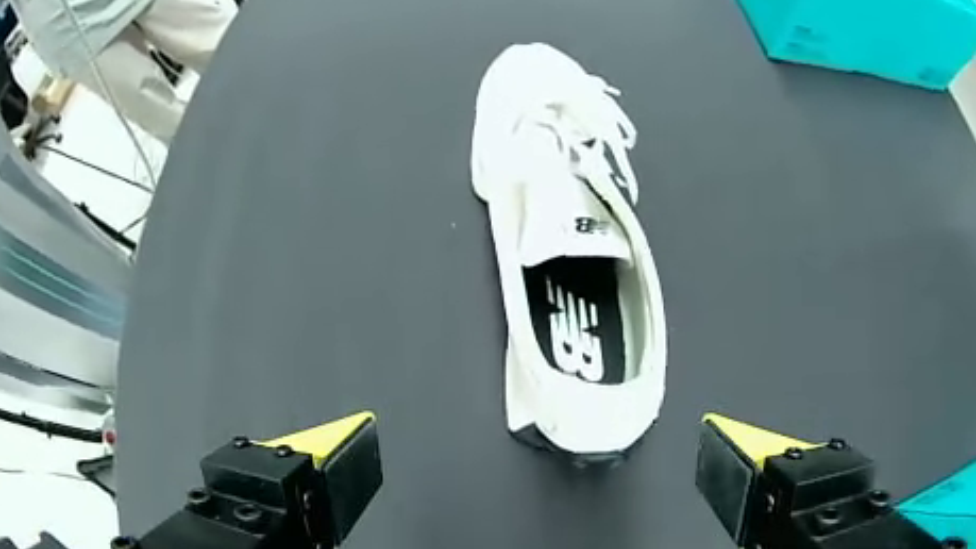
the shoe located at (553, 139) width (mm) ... 72
